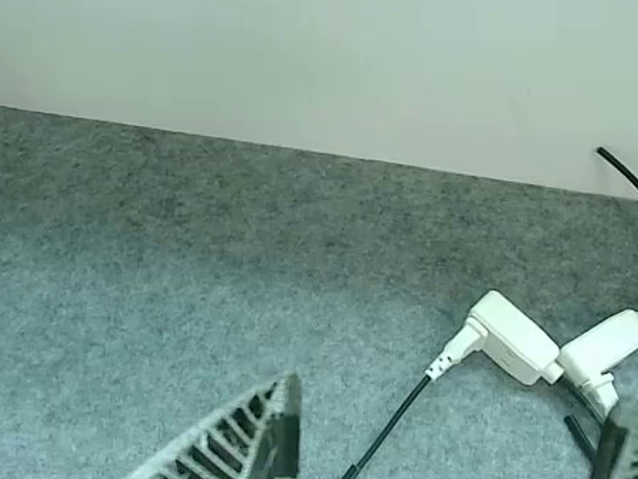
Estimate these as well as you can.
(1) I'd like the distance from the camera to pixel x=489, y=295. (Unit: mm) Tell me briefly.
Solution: Pixel x=489, y=295 appears at a camera distance of 342 millimetres.
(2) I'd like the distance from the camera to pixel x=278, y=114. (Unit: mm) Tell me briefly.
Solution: Pixel x=278, y=114 appears at a camera distance of 416 millimetres.
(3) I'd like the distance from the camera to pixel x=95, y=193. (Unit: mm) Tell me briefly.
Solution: Pixel x=95, y=193 appears at a camera distance of 425 millimetres.
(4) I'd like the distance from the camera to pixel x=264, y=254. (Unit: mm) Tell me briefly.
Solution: Pixel x=264, y=254 appears at a camera distance of 396 millimetres.
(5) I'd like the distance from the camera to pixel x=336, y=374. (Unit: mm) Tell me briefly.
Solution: Pixel x=336, y=374 appears at a camera distance of 353 millimetres.
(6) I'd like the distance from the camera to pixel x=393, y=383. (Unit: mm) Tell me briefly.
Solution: Pixel x=393, y=383 appears at a camera distance of 349 millimetres.
